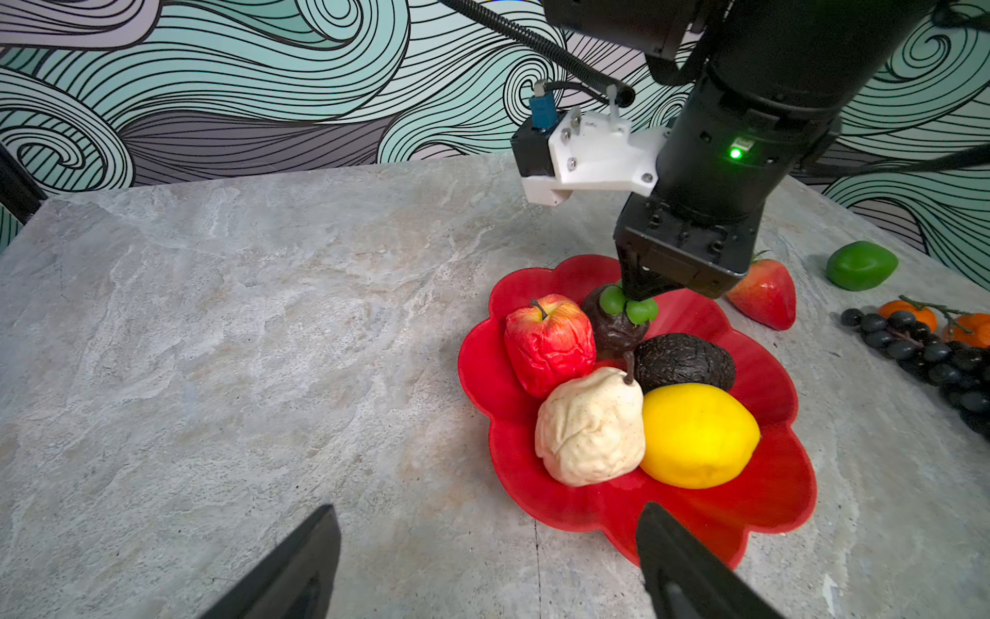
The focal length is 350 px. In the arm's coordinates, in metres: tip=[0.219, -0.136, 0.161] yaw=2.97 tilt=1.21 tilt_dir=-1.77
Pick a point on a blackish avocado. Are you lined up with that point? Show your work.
Blackish avocado: at (686, 364)
Where the gripper would land, going straight down: (469, 598)
Gap right in the image ≈ 0.163 m
Gap up in the image ≈ 0.129 m
Image right, in the arm's axes = (cos(yaw), sin(yaw)) = (cos(2.97), sin(2.97)) = (-0.985, 0.171)
Image up, in the arm's axes = (-sin(yaw), cos(yaw)) = (-0.171, -0.985)
Move = gap right × image right + gap up × image up = 0.163 × (-0.985, 0.171) + 0.129 × (-0.171, -0.985) = (-0.183, -0.099) m
Goal = tip + move = (0.219, -0.136) + (-0.183, -0.099) = (0.036, -0.235) m
Length of the move = √((-0.183)² + (-0.099)²) = 0.208 m
Lined up (within 0.02 m)? 0.208 ≥ 0.02, so no
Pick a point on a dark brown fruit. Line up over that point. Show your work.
Dark brown fruit: at (607, 333)
Where the gripper would land, going straight down: (469, 598)
Gap right in the image ≈ 0.111 m
Gap up in the image ≈ 0.161 m
Image right, in the arm's axes = (cos(yaw), sin(yaw)) = (cos(2.97), sin(2.97)) = (-0.985, 0.171)
Image up, in the arm's axes = (-sin(yaw), cos(yaw)) = (-0.171, -0.985)
Move = gap right × image right + gap up × image up = 0.111 × (-0.985, 0.171) + 0.161 × (-0.171, -0.985) = (-0.137, -0.140) m
Goal = tip + move = (0.219, -0.136) + (-0.137, -0.140) = (0.082, -0.276) m
Length of the move = √((-0.137)² + (-0.140)²) = 0.196 m
Lined up before moving (within 0.02 m)? 0.196 ≥ 0.02, so no
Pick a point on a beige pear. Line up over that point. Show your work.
Beige pear: at (590, 429)
Where the gripper would land, going straight down: (469, 598)
Gap right in the image ≈ 0.070 m
Gap up in the image ≈ 0.069 m
Image right, in the arm's axes = (cos(yaw), sin(yaw)) = (cos(2.97), sin(2.97)) = (-0.985, 0.171)
Image up, in the arm's axes = (-sin(yaw), cos(yaw)) = (-0.171, -0.985)
Move = gap right × image right + gap up × image up = 0.070 × (-0.985, 0.171) + 0.069 × (-0.171, -0.985) = (-0.081, -0.056) m
Goal = tip + move = (0.219, -0.136) + (-0.081, -0.056) = (0.138, -0.192) m
Length of the move = √((-0.081)² + (-0.056)²) = 0.098 m
Lined up before moving (within 0.02 m)? 0.098 ≥ 0.02, so no
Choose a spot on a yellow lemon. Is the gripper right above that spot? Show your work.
Yellow lemon: at (696, 434)
Where the gripper would land, going straight down: (469, 598)
Gap right in the image ≈ 0.145 m
Gap up in the image ≈ 0.073 m
Image right, in the arm's axes = (cos(yaw), sin(yaw)) = (cos(2.97), sin(2.97)) = (-0.985, 0.171)
Image up, in the arm's axes = (-sin(yaw), cos(yaw)) = (-0.171, -0.985)
Move = gap right × image right + gap up × image up = 0.145 × (-0.985, 0.171) + 0.073 × (-0.171, -0.985) = (-0.155, -0.047) m
Goal = tip + move = (0.219, -0.136) + (-0.155, -0.047) = (0.064, -0.183) m
Length of the move = √((-0.155)² + (-0.047)²) = 0.162 m
Lined up (within 0.02 m)? 0.162 ≥ 0.02, so no
